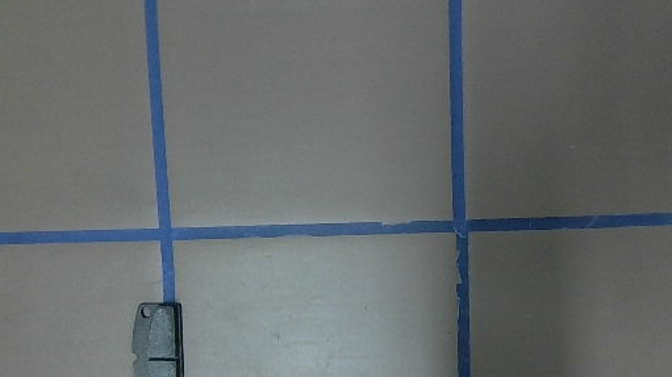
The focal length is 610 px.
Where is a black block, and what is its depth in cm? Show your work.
Location: (158, 355)
Opposite edges: (133, 357), (183, 355)
Apparent size = √((183 - 133)² + (357 - 355)²) = 50 px
True size ≈ 4.3 cm
Depth = focal length · true size / apparent size = 610 · 4.3 / 50 = 52.5 cm
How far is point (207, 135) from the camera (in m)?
0.49
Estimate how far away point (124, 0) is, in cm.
48.5
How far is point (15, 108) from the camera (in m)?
0.49
